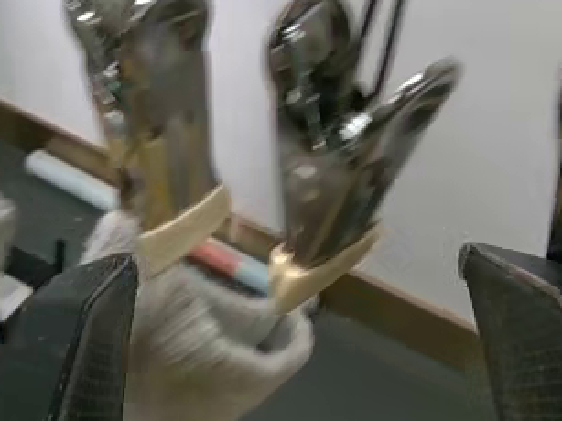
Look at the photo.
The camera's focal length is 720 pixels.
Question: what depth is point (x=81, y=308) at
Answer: 8.1 cm

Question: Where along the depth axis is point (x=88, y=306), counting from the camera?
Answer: 8.1 cm

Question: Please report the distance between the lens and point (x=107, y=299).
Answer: 8.5 cm

